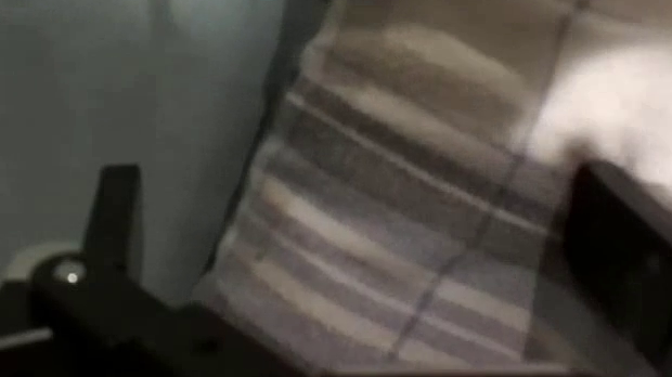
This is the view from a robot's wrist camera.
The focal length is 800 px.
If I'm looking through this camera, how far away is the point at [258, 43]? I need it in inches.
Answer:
7.1 inches.
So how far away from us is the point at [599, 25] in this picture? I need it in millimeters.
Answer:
153 millimeters.
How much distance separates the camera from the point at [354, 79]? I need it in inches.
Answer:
6.3 inches.
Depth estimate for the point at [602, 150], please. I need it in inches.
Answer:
6.1 inches.
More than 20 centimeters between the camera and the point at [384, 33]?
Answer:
No.
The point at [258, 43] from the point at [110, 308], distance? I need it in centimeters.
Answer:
9.1 centimeters.
